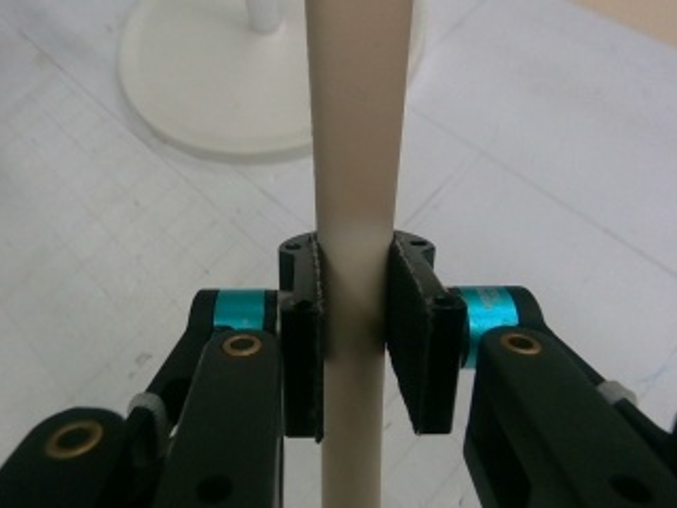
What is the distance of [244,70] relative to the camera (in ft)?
0.959

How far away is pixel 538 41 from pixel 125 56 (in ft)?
0.894

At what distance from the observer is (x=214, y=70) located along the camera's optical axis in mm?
294

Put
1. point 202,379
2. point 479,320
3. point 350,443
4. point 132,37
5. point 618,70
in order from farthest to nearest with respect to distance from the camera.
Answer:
point 132,37, point 618,70, point 350,443, point 479,320, point 202,379

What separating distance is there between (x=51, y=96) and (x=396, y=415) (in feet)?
1.024

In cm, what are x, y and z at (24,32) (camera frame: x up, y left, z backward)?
(17.4, 24.7, -34.1)

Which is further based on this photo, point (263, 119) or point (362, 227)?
point (263, 119)

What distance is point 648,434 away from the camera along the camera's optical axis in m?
0.063

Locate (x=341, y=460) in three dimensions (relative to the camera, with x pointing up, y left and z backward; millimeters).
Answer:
(-54, -1, -121)

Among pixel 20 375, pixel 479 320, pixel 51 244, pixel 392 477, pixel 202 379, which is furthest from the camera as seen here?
pixel 51 244

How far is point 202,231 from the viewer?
0.852ft

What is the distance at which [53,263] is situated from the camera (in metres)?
0.258

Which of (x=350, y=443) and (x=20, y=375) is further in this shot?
(x=20, y=375)

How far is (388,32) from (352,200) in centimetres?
2.8

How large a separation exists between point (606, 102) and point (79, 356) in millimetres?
328

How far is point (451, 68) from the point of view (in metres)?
0.295

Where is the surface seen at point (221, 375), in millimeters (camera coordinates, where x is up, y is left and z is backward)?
(-16, 16, -61)

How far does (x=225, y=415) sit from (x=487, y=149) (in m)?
0.249

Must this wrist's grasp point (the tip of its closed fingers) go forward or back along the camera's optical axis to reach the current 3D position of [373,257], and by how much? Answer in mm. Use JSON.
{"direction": "back", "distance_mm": 21}

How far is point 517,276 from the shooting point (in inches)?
9.37

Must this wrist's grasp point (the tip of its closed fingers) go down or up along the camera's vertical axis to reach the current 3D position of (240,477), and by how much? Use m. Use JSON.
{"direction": "down", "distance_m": 0.016}

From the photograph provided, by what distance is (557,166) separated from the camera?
262 millimetres

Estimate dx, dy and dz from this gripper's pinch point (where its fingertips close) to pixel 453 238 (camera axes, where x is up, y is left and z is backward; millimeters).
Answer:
(15, -60, -136)

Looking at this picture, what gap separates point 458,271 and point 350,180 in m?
0.170

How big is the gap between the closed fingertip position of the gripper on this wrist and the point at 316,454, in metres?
0.131

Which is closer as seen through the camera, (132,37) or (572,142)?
(572,142)

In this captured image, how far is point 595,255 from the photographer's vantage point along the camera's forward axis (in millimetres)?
240
